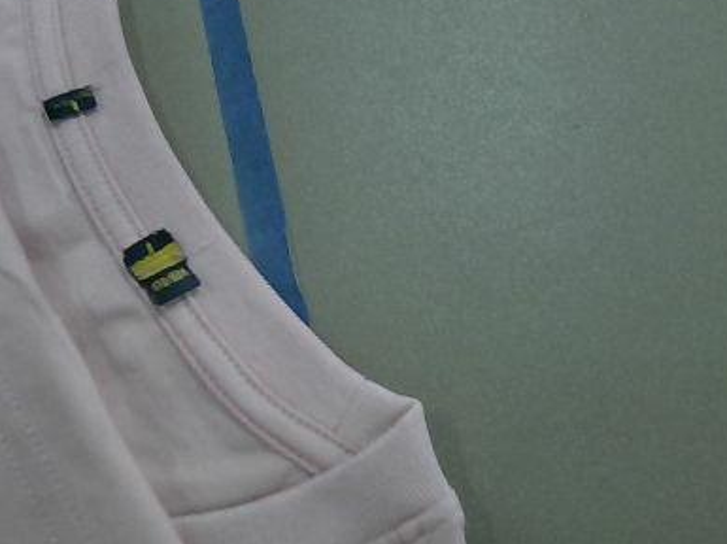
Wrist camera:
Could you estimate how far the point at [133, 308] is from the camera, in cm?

19.3 centimeters

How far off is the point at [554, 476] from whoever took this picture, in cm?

18.4 centimeters

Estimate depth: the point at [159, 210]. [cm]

20.1 centimeters

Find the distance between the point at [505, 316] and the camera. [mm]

197 millimeters

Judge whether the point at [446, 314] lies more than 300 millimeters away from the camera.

nope

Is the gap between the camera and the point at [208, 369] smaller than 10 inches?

yep

